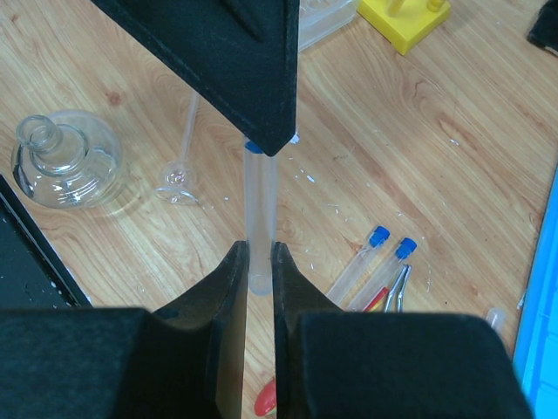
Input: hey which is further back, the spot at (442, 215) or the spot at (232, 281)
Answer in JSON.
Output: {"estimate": "spot at (442, 215)"}
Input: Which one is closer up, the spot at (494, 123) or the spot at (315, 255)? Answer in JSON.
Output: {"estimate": "spot at (315, 255)"}
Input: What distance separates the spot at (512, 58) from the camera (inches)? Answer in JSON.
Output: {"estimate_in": 14.4}
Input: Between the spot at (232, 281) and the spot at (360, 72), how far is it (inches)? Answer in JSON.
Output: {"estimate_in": 12.2}
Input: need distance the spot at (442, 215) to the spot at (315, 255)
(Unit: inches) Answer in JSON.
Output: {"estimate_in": 5.0}
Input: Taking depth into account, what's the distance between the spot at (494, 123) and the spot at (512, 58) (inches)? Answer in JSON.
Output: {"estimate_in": 3.4}
